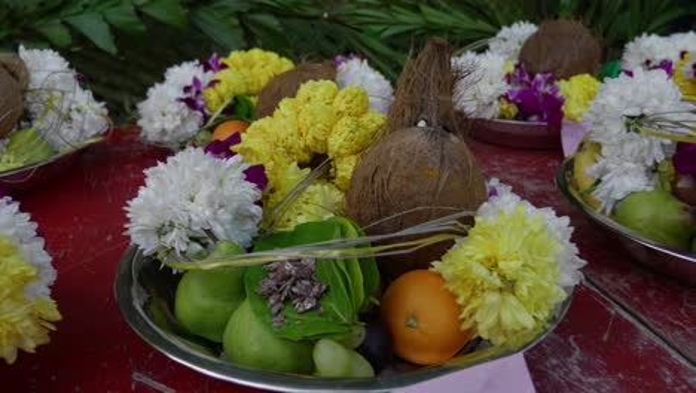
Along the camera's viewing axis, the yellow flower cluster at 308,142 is 35 inches out.
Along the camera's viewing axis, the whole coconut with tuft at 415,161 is 28 inches out.
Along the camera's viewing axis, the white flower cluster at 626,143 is 35 inches out.
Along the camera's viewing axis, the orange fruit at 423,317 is 27 inches out.
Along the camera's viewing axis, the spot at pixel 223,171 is 29 inches out.
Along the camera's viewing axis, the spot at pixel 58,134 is 42 inches out.
